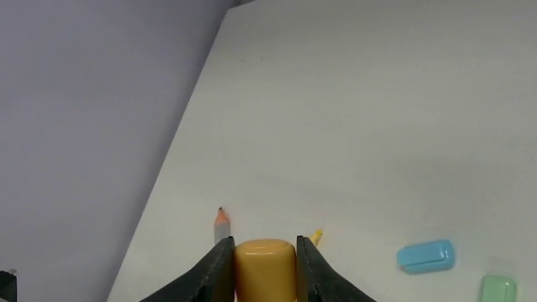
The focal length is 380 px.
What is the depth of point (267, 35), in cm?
62.4
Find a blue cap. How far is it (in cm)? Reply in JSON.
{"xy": [425, 256], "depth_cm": 31.2}
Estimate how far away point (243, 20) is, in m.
0.698
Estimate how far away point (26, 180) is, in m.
0.588
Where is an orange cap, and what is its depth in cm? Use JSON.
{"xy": [265, 291], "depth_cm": 13.6}
